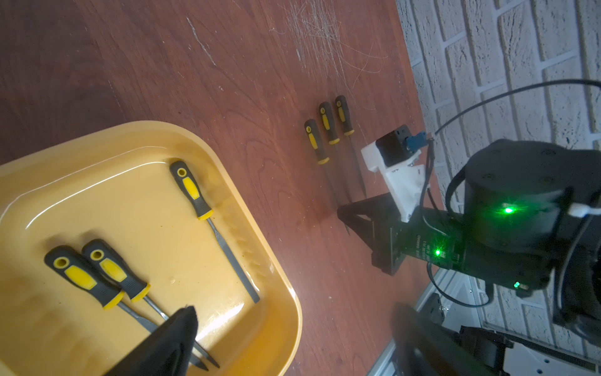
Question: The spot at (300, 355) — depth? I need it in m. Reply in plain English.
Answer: The camera sees the spot at (300, 355) at a depth of 0.292 m.

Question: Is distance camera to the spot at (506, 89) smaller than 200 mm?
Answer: No.

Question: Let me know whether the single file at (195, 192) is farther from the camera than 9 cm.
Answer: Yes.

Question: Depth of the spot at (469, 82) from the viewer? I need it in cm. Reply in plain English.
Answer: The spot at (469, 82) lies at roughly 49.1 cm from the camera.

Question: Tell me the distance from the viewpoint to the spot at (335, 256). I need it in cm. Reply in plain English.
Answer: The spot at (335, 256) sits 33.8 cm from the camera.

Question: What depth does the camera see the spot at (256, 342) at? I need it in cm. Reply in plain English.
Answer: Along the camera's viewing axis, the spot at (256, 342) is 23.9 cm out.

